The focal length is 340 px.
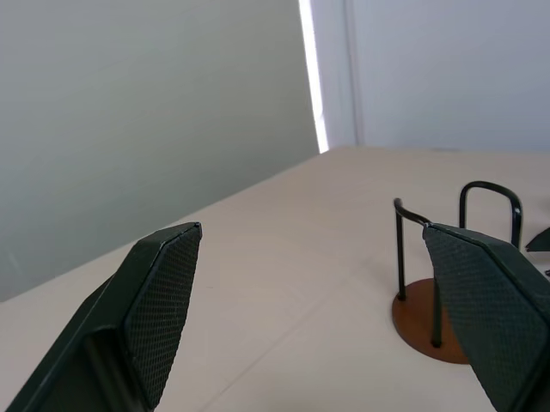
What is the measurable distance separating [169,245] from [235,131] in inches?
32.19

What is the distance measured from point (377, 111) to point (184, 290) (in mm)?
962

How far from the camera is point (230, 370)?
30.2cm

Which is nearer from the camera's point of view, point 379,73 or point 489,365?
point 489,365

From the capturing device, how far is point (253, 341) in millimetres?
327

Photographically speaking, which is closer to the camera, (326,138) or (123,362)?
(123,362)

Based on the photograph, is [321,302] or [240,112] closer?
[321,302]

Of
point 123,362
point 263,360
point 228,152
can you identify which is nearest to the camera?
point 123,362

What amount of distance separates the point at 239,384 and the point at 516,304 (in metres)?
0.270

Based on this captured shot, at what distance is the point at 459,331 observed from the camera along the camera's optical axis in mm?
85

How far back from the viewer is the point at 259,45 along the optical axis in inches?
34.14

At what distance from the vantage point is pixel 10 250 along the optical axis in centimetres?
62.1

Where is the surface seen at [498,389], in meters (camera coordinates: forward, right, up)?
(0.070, 0.046, -0.038)

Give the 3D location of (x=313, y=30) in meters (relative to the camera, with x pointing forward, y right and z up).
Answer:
(0.945, 0.104, 0.501)

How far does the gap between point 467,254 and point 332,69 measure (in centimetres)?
98.6

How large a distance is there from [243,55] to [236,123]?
0.170 metres

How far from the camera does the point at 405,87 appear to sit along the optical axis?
2.872 feet

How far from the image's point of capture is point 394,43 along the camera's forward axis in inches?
33.62

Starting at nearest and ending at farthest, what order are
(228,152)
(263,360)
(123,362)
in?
(123,362), (263,360), (228,152)

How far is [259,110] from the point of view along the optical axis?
0.896 meters

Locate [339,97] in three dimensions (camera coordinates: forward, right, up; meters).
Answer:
(0.996, 0.185, 0.327)

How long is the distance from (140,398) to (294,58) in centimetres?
98.3

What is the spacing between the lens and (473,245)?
3.06 inches
